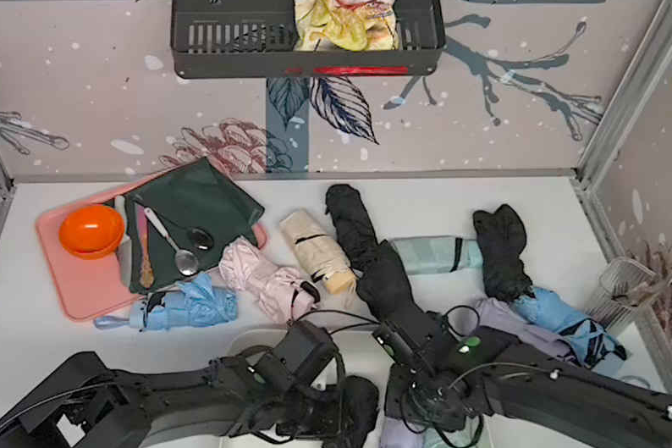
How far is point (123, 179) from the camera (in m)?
1.247
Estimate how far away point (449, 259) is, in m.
1.064
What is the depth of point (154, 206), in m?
1.168
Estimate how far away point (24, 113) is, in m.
1.182
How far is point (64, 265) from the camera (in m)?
1.087
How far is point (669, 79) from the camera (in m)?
1.035
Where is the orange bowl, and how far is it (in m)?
(89, 232), 1.090 m
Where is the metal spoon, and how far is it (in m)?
(186, 262), 1.100 m
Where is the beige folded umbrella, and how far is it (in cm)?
(313, 249), 106.7 cm
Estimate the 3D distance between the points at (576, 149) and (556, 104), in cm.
12.6
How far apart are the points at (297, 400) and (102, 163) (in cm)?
71.3
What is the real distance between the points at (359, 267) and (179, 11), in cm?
51.4
